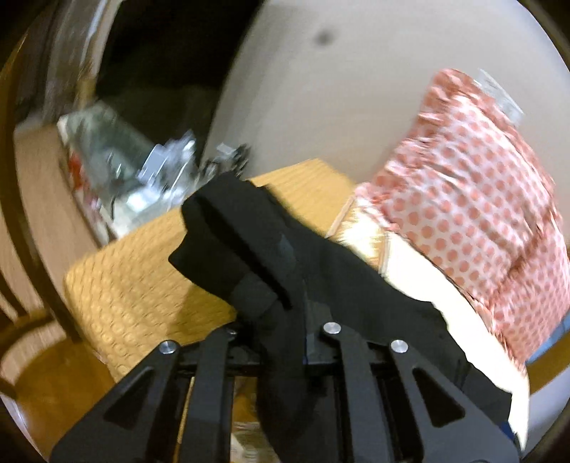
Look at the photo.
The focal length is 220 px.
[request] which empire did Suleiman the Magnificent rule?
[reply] He ruled the Ottoman Empire.
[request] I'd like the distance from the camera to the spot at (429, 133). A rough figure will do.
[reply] 40 cm
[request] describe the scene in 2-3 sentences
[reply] A dark gripper is at a piece of black fabric that lies across a yellow patterned surface. A pink-and-white patterned fabric is on the right, and some clear plastic items sit blurred at the back left. Part of a curved wooden frame shows along the left edge.
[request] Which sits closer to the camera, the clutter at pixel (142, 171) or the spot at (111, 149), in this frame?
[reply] The clutter at pixel (142, 171)
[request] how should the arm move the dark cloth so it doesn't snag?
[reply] lift slowly, keep it clear of edges
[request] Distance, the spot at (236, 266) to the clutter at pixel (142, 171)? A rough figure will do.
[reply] 57 cm
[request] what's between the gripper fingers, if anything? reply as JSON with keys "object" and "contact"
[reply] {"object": "black fabric", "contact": true}
